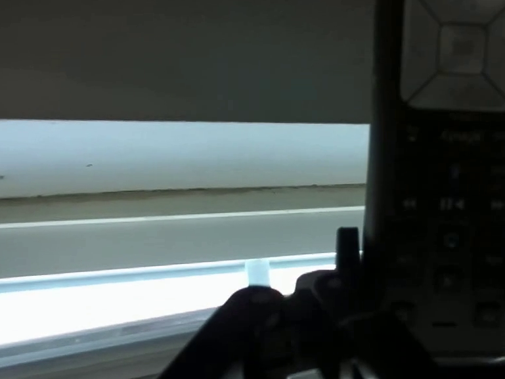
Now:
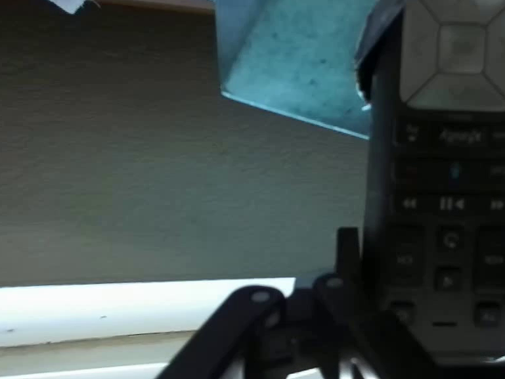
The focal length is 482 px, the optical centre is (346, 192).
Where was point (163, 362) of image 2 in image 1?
[152, 216]
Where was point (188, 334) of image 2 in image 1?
[174, 191]
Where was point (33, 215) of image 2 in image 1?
[12, 60]
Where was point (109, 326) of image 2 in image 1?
[97, 177]
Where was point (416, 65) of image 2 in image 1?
moved
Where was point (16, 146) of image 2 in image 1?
out of view
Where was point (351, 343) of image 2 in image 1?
on the gripper
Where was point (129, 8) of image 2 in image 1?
out of view
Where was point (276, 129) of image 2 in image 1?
out of view
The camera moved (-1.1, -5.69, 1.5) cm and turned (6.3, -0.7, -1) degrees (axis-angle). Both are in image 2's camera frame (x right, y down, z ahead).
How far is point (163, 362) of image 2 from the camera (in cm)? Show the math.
Match in image 1: (152, 216)
Lens distortion: small
Corrected for the turn = (152, 216) rotated by (-6.3, 0.7, 1) degrees = (156, 266)
Shift in y = 266 − 362 = -96 px
Pixels from centre = 266 − 192 = 74 px
Depth = (focal length × move down − pixels from centre × move ahead) ÷ shift = (482 × (-5.69) − 74 × 1.5) ÷ (-96) = (-2742.58 − 111) ÷ (-96) = -2853.58 ÷ (-96) = 29.7 cm
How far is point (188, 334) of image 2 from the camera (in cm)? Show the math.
Match in image 1: (174, 191)
Lens distortion: small
Corrected for the turn = (174, 191) rotated by (-6.3, 0.7, 1) degrees = (179, 241)
Shift in y = 241 − 334 = -93 px
Pixels from centre = 241 − 192 = 49 px
Depth = (focal length × move down − pixels from centre × move ahead) ÷ shift = (482 × (-5.69) − 49 × 1.5) ÷ (-93) = (-2742.58 − 73.5) ÷ (-93) = -2816.08 ÷ (-93) = 30.3 cm
